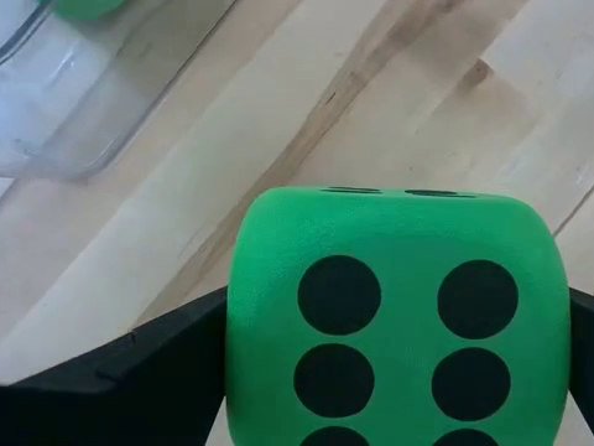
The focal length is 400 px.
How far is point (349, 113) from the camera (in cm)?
20.2
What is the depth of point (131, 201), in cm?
20.1
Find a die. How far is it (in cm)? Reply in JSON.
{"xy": [397, 320], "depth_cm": 8.2}
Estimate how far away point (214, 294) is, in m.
0.096
